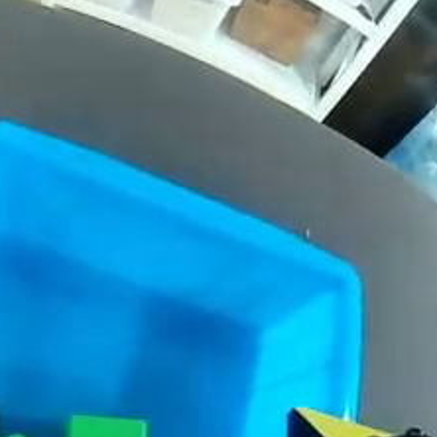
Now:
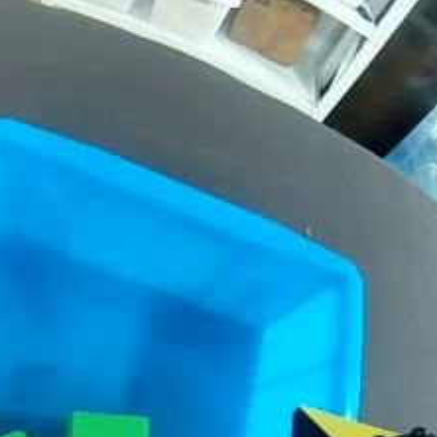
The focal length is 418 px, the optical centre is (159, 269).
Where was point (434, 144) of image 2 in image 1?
[434, 143]
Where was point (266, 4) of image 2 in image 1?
[266, 3]
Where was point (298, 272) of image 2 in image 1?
[296, 275]
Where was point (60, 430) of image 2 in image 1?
[58, 433]
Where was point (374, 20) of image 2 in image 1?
[375, 19]
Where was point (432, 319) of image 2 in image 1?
[431, 320]
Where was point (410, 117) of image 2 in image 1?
[410, 116]
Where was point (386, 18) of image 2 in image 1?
[387, 17]
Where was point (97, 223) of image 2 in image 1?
[95, 226]
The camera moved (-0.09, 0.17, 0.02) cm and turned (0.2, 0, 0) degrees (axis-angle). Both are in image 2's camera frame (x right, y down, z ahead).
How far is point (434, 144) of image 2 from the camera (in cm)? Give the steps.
Same point in image 1: (434, 143)
Lens distortion: too large to triangulate
Depth by eye ≈ 118.6 cm
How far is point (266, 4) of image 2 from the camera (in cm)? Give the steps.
Same point in image 1: (266, 3)
Lens distortion: too large to triangulate
Depth by eye ≈ 119.4 cm
